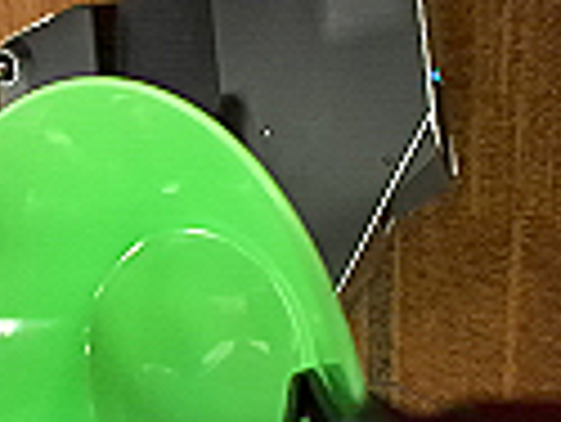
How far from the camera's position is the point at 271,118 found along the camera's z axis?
0.456 meters

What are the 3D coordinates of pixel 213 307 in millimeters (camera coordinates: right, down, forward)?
(-28, 40, 167)

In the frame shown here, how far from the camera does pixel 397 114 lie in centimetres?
40.8

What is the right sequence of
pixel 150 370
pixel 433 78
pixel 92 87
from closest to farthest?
pixel 92 87, pixel 150 370, pixel 433 78

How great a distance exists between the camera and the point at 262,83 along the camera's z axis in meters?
0.457

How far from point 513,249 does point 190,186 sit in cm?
64.5

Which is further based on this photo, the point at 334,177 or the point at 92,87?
the point at 334,177

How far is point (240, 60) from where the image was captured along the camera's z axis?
46.6cm

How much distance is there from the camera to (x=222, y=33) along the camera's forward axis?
47.3 cm

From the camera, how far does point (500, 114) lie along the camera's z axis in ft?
2.078

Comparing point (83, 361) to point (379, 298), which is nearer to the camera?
point (83, 361)

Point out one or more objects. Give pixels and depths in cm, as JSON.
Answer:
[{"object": "lime-green bowl", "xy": [109, 271], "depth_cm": 18.6}]

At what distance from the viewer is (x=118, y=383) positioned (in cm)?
17.8

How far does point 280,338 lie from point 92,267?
9.4cm

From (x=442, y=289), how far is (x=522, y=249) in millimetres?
137

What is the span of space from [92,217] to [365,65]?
33.2 cm

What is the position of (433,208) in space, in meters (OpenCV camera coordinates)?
(0.252, -0.004, 0.686)

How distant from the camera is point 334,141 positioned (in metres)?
0.433
